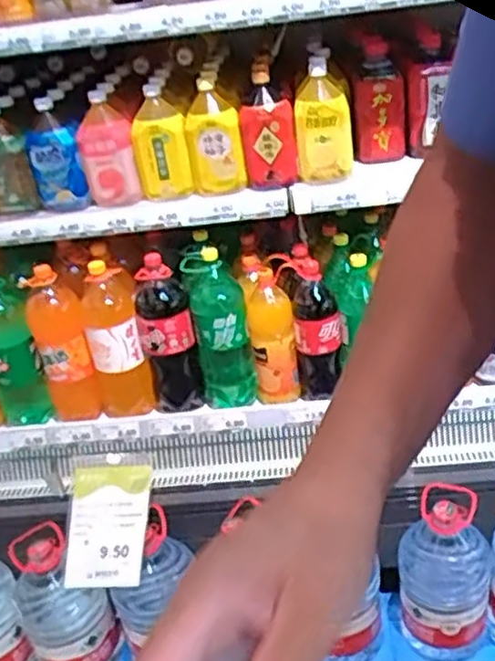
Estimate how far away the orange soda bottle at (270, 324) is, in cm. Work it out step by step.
Endpoints: (264, 261), (284, 402)
Real size ≈ 27.2 cm
Apparent size = sqrt((284 - 264)^2 + (402 - 261)^2) = 142 px
Focal length ≈ 700 px
Distance from the camera = focal length * real size / apparent size = 700 * 27.2 / 142 = 134.1 cm
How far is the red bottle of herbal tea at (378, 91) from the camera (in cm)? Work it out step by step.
Endpoints: (374, 34), (383, 162)
Real size ≈ 23.3 cm
Apparent size = sqrt((383 - 374)^2 + (162 - 34)^2) = 128 px
Distance from the camera = focal length * real size / apparent size = 700 * 23.3 / 128 = 127.4 cm
